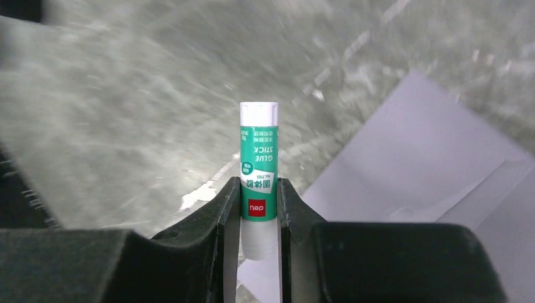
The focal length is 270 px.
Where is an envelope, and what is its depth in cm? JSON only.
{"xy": [417, 170], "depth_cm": 21.0}
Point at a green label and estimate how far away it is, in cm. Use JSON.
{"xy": [258, 153], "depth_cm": 13.6}
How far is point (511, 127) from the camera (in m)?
0.202
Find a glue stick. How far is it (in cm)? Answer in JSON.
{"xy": [258, 113], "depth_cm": 13.4}
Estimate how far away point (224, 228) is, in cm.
9.1
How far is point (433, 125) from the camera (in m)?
0.209
